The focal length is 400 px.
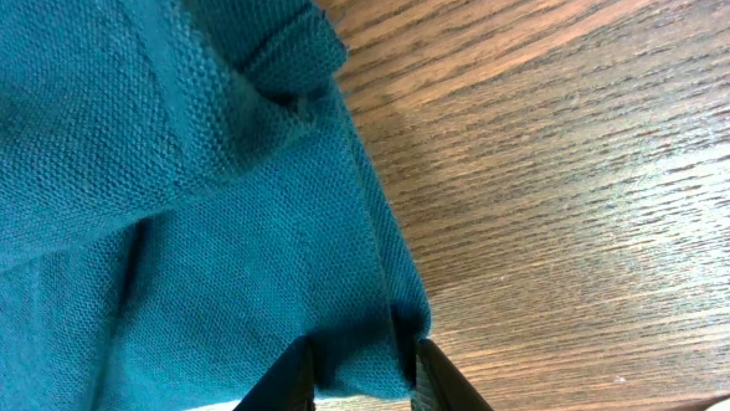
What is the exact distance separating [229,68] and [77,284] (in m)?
0.078

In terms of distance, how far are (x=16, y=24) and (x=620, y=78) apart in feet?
0.396

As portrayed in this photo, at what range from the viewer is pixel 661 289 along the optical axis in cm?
10.0

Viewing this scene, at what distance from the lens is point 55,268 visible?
0.103 m

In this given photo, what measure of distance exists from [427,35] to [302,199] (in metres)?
0.043

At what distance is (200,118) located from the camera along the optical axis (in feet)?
0.202

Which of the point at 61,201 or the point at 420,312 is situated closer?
the point at 61,201

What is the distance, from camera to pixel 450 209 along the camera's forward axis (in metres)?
0.098

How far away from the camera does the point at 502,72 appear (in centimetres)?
8.3

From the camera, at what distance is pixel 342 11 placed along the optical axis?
82 millimetres

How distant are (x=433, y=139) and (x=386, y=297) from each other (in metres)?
0.038

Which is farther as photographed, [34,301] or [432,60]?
[34,301]

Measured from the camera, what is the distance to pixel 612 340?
10.8 cm

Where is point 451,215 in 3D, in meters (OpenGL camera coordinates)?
(0.021, -0.002, -0.098)

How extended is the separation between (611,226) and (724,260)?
2.9 centimetres

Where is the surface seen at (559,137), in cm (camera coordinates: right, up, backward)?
(4.3, 1.5, -8.7)

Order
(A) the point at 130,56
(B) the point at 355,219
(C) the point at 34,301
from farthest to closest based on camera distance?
(C) the point at 34,301 → (B) the point at 355,219 → (A) the point at 130,56

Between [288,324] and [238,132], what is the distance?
0.057 m

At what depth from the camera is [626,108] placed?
83 mm

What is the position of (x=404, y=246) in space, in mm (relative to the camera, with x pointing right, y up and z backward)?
(9, -10, -97)

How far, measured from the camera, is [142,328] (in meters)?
0.112

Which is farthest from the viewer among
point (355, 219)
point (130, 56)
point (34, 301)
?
point (34, 301)

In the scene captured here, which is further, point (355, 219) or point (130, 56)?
point (355, 219)
